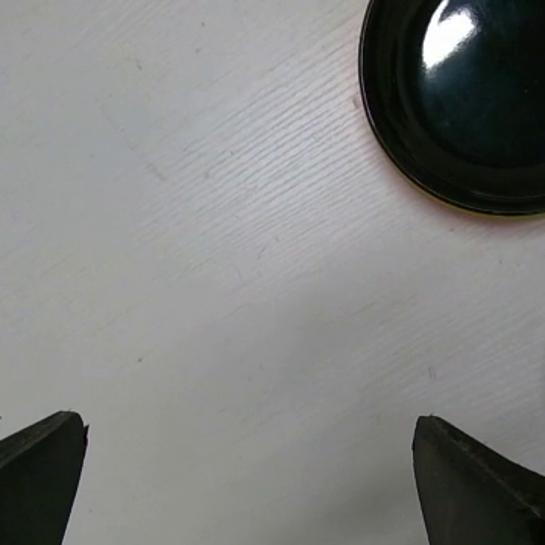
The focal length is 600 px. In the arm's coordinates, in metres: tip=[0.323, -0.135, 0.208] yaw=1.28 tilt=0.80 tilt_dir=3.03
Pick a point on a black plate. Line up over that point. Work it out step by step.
Black plate: at (515, 103)
Going straight down, the gripper lands at: (322, 354)
Offset right in the image ≈ 0.097 m
Offset up in the image ≈ 0.127 m
Image right, in the arm's axes = (cos(yaw), sin(yaw)) = (cos(1.28), sin(1.28)) = (0.287, 0.958)
Image up, in the arm's axes = (-sin(yaw), cos(yaw)) = (-0.958, 0.287)
Move = offset right * image right + offset up * image up = 0.097 * (0.287, 0.958) + 0.127 * (-0.958, 0.287) = (-0.094, 0.129) m
Goal = tip + move = (0.323, -0.135) + (-0.094, 0.129) = (0.229, -0.006) m
Distance to move = sqrt((-0.094)^2 + 0.129^2) = 0.160 m
Lined up already (within 0.02 m)? 0.160 >= 0.02, so no
